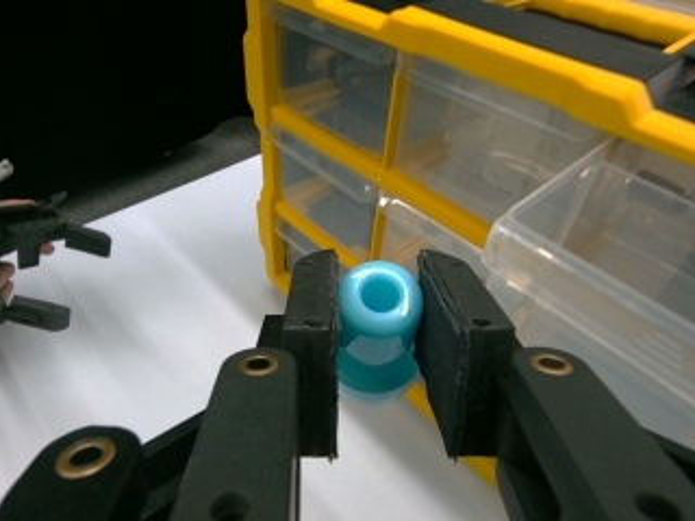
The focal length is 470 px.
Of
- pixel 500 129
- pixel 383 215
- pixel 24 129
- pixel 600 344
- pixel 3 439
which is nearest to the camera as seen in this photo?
pixel 600 344

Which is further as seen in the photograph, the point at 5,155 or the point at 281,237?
the point at 5,155

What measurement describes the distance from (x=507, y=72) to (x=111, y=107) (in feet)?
4.758

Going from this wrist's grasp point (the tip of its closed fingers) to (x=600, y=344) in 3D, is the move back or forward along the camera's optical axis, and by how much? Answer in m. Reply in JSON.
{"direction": "forward", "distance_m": 0.027}

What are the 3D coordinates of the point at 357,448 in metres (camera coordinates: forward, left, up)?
(0.397, -0.008, -0.158)

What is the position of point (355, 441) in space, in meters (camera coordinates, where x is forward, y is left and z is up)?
(0.401, -0.006, -0.154)

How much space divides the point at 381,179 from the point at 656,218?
169mm

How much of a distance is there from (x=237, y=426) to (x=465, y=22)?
0.246 metres

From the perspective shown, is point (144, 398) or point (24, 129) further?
point (24, 129)

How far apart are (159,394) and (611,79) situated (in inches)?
16.12

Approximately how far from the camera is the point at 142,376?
43.5cm

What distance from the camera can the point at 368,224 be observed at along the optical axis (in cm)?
35.7

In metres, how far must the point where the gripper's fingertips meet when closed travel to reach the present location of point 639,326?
0.077

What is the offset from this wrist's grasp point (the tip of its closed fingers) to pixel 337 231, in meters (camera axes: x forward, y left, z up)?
(0.282, 0.015, 0.031)

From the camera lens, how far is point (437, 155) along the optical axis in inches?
11.19

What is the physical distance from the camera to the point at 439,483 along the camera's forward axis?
0.381m

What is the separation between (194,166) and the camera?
1.677 meters

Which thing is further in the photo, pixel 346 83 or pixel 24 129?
pixel 24 129

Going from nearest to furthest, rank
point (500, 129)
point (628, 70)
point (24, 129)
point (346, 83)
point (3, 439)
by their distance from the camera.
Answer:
point (628, 70) < point (500, 129) < point (346, 83) < point (3, 439) < point (24, 129)

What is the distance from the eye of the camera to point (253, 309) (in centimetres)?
50.1

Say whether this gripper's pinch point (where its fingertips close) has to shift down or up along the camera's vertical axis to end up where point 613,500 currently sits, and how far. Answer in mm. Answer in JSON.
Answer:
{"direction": "down", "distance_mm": 17}

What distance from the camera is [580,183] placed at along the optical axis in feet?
0.643

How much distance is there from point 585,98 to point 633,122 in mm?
21

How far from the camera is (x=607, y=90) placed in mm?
190

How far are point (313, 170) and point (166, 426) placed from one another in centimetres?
25.2

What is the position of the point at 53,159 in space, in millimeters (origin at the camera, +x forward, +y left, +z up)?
(1362, 867, 298)

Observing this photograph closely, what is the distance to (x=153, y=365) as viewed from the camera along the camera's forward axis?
0.443m
